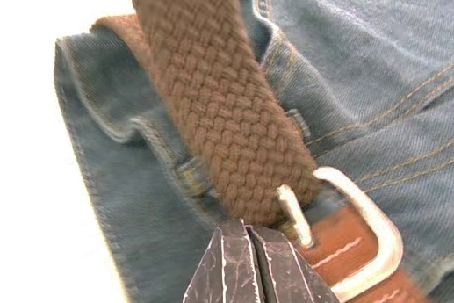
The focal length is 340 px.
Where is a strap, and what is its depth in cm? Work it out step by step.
Location: (229, 119)
Edge pixels: (171, 116), (262, 75)
Span in pixels = sqrt((262 - 171)^2 + (116 - 75)^2) = 100 px
Real span ≈ 3.1 cm
Distance from the camera = focal length * real span / span in pixels = 340 * 3.1 / 100 = 10.5 cm
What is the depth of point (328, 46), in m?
0.18
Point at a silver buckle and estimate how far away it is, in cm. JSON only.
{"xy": [379, 268], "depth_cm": 9.1}
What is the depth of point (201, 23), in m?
0.10
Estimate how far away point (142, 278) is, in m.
0.11
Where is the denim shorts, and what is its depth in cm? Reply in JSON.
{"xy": [385, 72], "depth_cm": 16.1}
